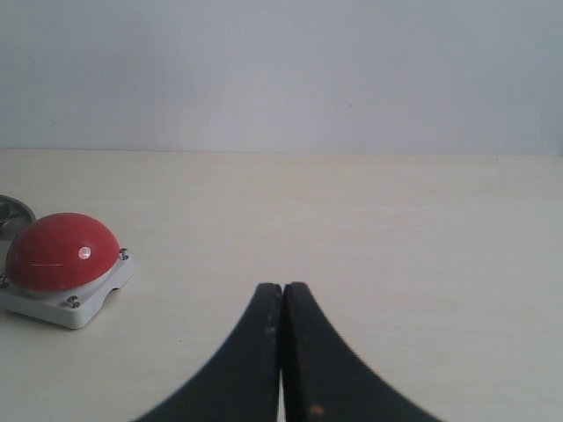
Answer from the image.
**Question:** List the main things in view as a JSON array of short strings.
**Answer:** ["red dome button", "table", "wall", "black gripper"]

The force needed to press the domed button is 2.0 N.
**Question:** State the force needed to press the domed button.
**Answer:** 2.0 N

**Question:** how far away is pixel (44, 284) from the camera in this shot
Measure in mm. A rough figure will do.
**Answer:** 339 millimeters.

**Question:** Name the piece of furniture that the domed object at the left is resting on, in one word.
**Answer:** Table

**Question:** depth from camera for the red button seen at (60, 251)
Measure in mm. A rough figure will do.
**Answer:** 345 millimeters.

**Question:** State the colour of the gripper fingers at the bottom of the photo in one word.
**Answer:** Black

